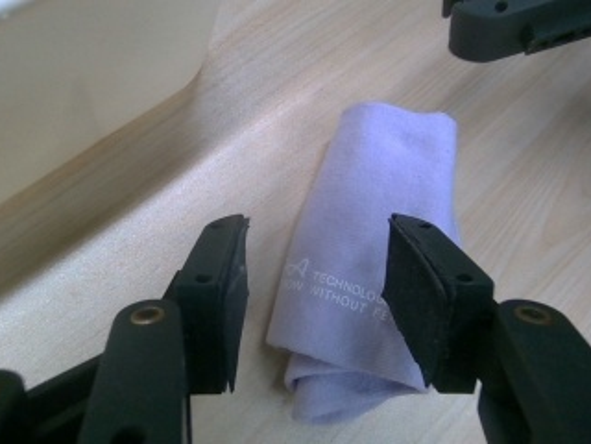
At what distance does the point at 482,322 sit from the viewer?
7.2 cm

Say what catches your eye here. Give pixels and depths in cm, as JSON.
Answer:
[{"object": "folded lilac cloth", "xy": [377, 250], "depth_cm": 11.3}]

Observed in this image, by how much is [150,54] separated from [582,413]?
11.2 cm

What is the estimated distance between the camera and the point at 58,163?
0.12 metres

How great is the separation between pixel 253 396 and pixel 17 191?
0.324 feet

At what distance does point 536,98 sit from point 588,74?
0.136ft

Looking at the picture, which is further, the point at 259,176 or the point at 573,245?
the point at 573,245

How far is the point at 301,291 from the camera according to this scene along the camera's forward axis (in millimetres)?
119

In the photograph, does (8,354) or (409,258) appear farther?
(8,354)

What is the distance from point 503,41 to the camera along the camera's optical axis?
12.1cm

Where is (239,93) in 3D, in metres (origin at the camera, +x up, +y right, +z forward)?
(0.049, -0.022, 0.151)

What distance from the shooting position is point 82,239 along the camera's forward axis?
0.411 ft

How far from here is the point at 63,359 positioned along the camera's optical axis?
11.8cm

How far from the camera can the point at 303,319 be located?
115 mm

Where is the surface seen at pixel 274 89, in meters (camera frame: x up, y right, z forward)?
(0.052, -0.008, 0.156)

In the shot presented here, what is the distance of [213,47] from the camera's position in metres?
0.15

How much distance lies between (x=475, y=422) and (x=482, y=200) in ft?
0.30

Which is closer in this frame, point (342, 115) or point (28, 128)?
point (28, 128)
